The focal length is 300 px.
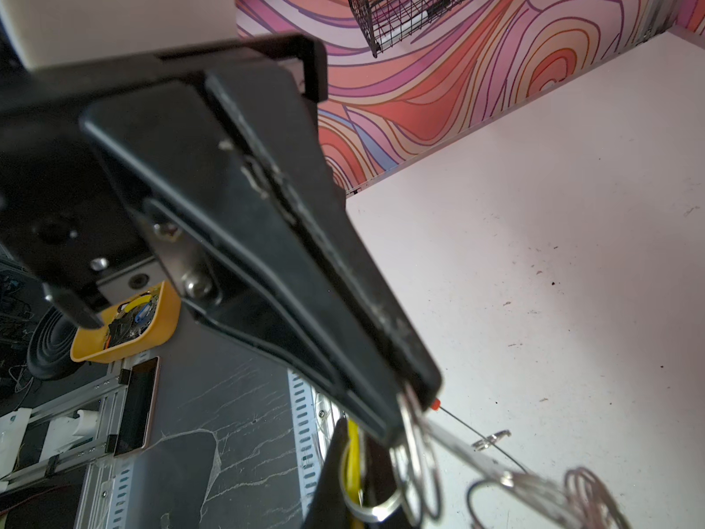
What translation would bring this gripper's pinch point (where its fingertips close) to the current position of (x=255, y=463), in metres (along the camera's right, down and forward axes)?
(-0.149, 0.238, 0.366)

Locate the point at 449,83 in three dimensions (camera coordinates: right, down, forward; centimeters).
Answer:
(19.0, -33.4, 58.5)

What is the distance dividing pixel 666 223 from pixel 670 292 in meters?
0.096

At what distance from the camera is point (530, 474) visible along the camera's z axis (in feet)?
1.104

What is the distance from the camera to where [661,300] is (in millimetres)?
371

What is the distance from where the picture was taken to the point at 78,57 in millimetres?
69

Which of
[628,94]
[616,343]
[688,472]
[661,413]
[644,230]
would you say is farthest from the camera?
[628,94]

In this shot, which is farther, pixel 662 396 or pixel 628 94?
pixel 628 94

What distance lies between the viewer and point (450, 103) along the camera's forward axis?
24.34 inches

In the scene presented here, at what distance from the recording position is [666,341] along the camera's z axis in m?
0.352

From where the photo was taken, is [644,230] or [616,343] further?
[644,230]

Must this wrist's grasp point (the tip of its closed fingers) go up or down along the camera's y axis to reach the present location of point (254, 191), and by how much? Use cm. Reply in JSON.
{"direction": "up", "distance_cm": 6.3}

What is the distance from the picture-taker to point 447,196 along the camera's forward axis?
0.557 m

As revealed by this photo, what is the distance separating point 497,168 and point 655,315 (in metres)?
0.306

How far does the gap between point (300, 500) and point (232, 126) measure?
1.598 feet

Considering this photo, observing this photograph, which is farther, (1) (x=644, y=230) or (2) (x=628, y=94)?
(2) (x=628, y=94)

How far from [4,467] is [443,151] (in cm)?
108.8

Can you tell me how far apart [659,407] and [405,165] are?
531 mm

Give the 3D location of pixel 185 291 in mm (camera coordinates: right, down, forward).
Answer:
(-49, 7, 87)

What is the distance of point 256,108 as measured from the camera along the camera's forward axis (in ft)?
0.215

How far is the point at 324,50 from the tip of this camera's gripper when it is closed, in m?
0.120

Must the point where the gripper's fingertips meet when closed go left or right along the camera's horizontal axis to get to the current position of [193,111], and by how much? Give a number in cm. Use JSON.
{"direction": "left", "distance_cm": 3.1}

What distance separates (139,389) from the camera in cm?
60.6

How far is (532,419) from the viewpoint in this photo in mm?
364

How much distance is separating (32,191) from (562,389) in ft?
1.553

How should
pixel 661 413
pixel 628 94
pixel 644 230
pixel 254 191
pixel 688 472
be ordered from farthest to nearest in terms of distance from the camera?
pixel 628 94 > pixel 644 230 > pixel 661 413 > pixel 688 472 > pixel 254 191

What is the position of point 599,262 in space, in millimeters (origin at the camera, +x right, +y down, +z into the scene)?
(344, -3, 415)
